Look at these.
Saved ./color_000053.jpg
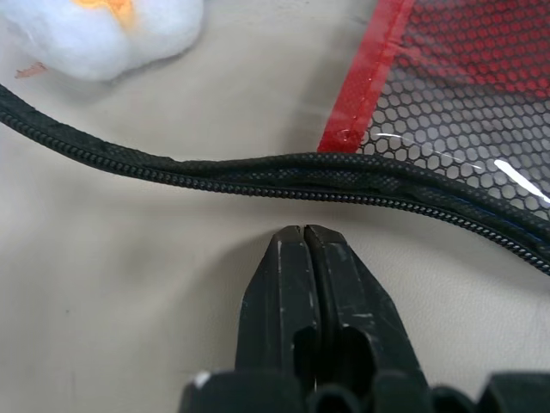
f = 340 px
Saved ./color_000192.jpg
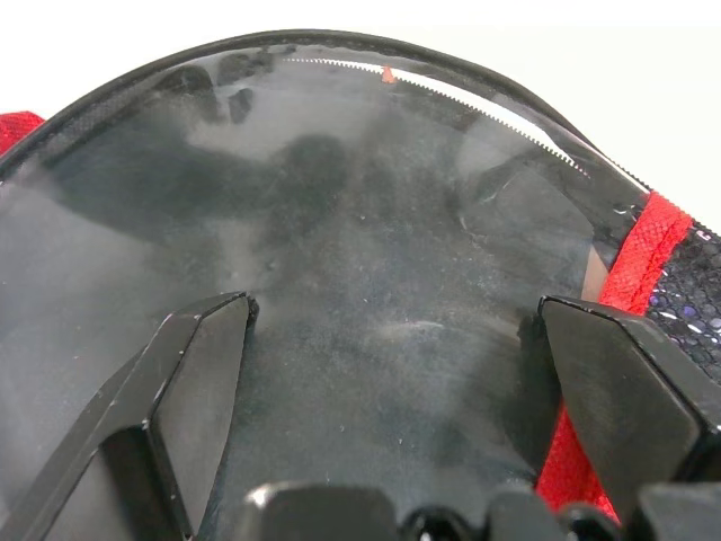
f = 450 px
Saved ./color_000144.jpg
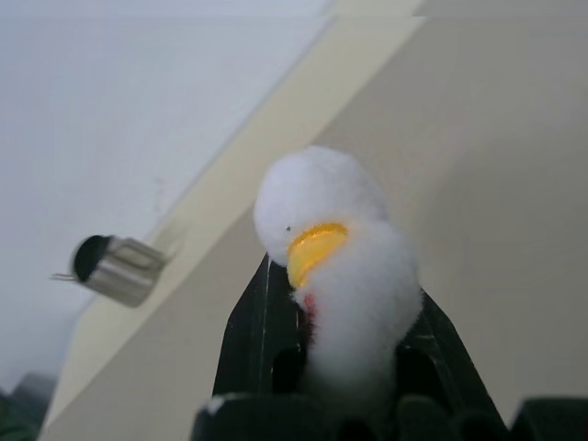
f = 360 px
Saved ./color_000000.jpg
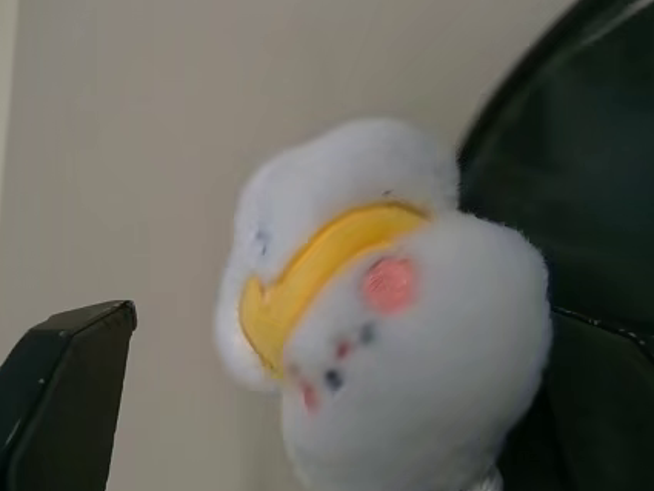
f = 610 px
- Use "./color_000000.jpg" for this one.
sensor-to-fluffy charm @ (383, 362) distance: 8.4 centimetres
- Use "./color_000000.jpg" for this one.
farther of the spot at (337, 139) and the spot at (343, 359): the spot at (337, 139)
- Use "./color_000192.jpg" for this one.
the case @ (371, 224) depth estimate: 12.3 centimetres
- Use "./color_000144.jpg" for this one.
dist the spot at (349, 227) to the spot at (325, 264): 1.0 centimetres
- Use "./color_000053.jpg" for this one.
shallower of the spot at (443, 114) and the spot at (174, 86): the spot at (443, 114)
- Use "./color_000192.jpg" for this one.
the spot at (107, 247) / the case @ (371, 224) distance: 7.1 centimetres
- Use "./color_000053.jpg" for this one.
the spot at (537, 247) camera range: 8.5 centimetres
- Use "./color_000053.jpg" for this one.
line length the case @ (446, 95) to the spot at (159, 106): 9.7 centimetres
